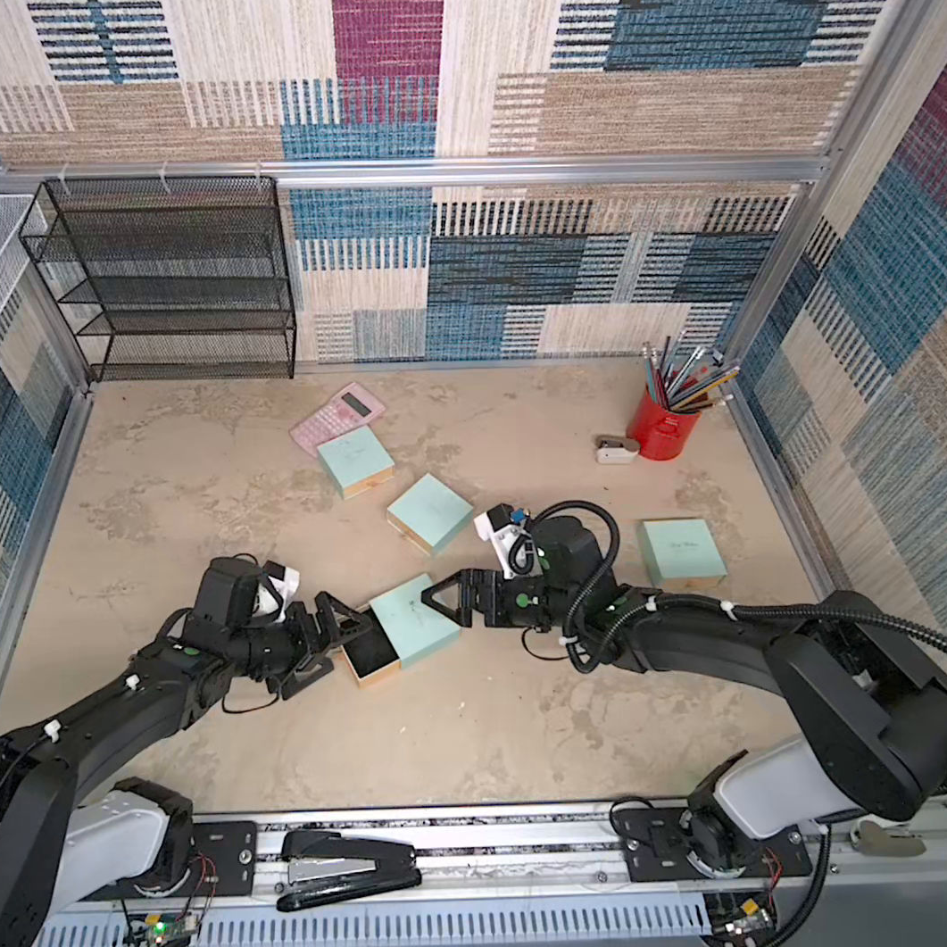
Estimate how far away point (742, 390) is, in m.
1.241
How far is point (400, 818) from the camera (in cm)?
78.5
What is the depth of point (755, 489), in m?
1.064
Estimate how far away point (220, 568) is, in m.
0.717
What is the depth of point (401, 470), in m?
1.086
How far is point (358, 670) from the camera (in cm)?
85.2
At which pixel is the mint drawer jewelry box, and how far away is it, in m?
(683, 548), 0.959 m
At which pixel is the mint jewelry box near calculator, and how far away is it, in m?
(355, 462), 1.054 m
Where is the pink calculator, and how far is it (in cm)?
(353, 408), 114.7 cm
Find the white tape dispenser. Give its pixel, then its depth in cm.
(616, 449), 108.6 cm
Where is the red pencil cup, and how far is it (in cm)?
(658, 432), 104.1 cm
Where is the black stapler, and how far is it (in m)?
(319, 869), 0.736 m
